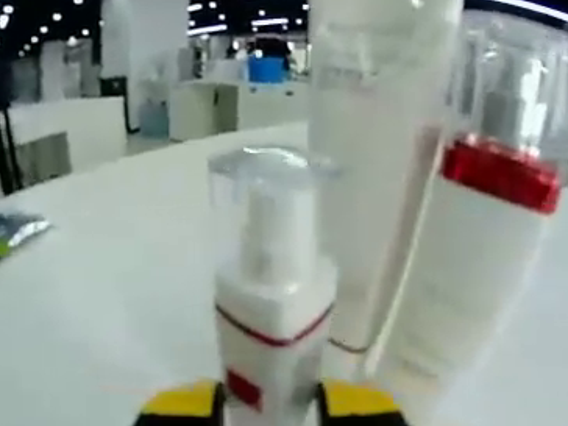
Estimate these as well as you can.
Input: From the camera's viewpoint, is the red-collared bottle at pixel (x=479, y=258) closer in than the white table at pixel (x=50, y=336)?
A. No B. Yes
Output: B. Yes
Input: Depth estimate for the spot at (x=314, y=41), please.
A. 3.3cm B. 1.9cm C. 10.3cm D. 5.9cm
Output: C. 10.3cm
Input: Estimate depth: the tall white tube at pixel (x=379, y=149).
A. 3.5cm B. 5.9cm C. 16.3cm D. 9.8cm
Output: D. 9.8cm
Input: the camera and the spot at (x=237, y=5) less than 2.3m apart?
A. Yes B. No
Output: B. No
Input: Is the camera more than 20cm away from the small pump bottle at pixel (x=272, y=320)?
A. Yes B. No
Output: B. No
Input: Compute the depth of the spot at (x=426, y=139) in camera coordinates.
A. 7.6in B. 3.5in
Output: B. 3.5in
